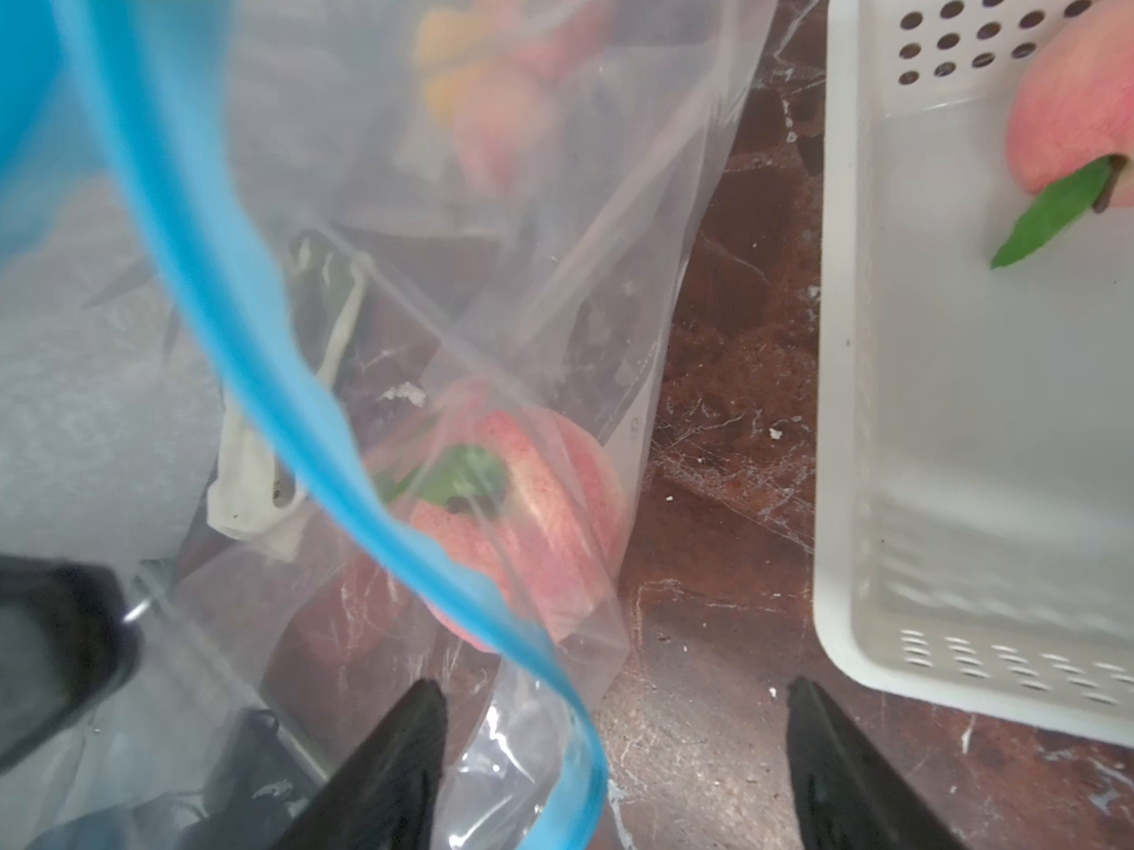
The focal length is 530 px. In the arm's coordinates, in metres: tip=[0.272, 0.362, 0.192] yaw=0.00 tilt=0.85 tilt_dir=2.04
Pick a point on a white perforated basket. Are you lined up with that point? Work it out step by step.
White perforated basket: pixel (1100, 458)
Spot straight below the gripper: (792, 615)
Gap right in the picture ≈ 0.124 m
Gap up in the picture ≈ 0.060 m
Picture right, in the arm's axes = (cos(yaw), sin(yaw)) = (cos(0.00), sin(0.00)) = (1.000, 0.000)
Picture up, in the arm's axes = (-sin(yaw), cos(yaw)) = (0.000, 1.000)
Move = gap right × picture right + gap up × picture up = 0.124 × (1.000, 0.000) + 0.060 × (0.000, 1.000) = (0.124, 0.060) m
Target = tip + move = (0.272, 0.362) + (0.124, 0.060) = (0.396, 0.422) m
Length of the move = √(0.124² + 0.060²) = 0.138 m
Lined up (within 0.02 m)? 0.138 ≥ 0.02, so no
